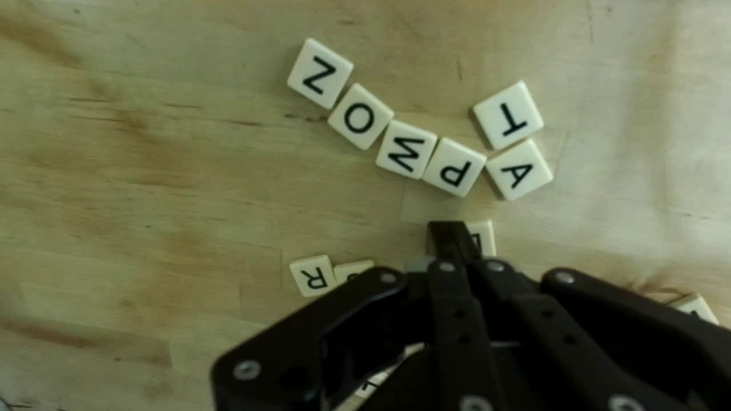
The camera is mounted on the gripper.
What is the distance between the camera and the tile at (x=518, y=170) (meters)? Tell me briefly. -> From the viewpoint of this photo, the tile at (x=518, y=170) is 0.155 meters away.
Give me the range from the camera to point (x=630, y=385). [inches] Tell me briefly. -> From the lens, point (x=630, y=385) is about 2.9 inches away.
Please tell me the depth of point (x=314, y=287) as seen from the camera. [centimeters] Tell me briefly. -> The distance between the lens and point (x=314, y=287) is 19.2 centimeters.
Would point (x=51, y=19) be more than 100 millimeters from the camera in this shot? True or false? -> true
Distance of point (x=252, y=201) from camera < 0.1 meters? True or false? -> false
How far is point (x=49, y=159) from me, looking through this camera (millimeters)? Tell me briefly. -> Point (x=49, y=159) appears at a camera distance of 188 millimeters.
